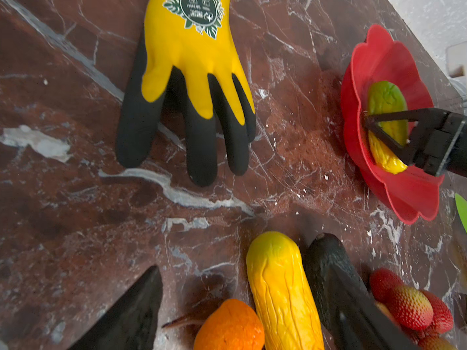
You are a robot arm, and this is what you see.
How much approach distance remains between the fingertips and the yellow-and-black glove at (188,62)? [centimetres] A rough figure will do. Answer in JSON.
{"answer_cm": 10}
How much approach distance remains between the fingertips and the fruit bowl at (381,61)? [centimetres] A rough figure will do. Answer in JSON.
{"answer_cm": 30}
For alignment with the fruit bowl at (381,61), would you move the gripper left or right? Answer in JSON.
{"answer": "right"}
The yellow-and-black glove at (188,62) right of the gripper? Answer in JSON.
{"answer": false}
